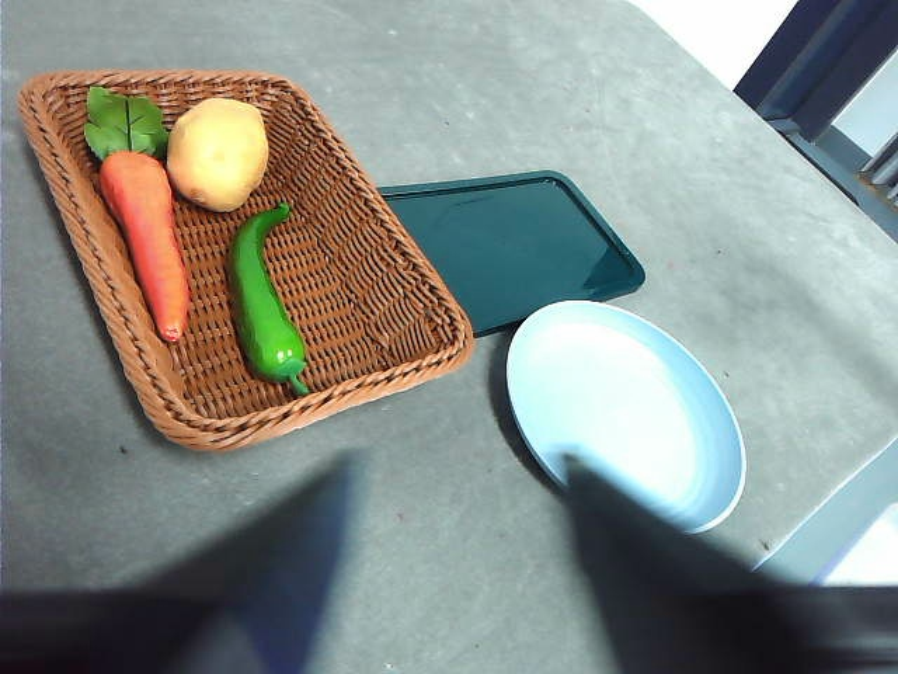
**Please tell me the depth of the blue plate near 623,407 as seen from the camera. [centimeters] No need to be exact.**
50

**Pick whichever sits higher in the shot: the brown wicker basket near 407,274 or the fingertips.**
the brown wicker basket near 407,274

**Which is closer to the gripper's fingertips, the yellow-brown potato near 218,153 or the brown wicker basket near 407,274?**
brown wicker basket

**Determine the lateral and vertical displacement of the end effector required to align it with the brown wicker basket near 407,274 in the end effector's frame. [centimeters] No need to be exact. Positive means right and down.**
[-4, 4]

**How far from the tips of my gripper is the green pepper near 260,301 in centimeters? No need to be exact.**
29

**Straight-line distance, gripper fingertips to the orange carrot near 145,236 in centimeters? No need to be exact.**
33

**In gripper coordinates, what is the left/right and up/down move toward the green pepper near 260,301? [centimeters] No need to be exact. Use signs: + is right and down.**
[-12, 4]

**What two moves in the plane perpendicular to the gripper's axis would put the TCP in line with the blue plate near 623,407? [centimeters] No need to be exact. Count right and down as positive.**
[13, 16]

